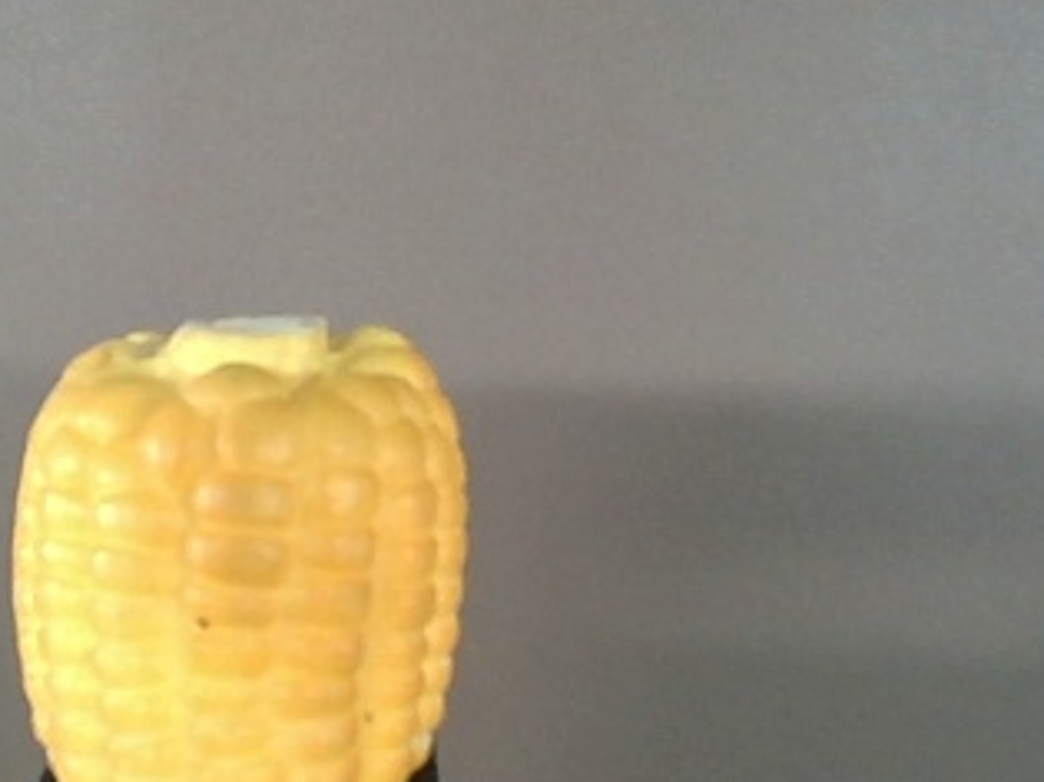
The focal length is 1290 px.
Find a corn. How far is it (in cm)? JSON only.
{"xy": [240, 508], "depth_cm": 12.3}
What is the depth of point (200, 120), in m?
0.275
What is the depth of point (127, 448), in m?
0.123
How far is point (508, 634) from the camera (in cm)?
28.2
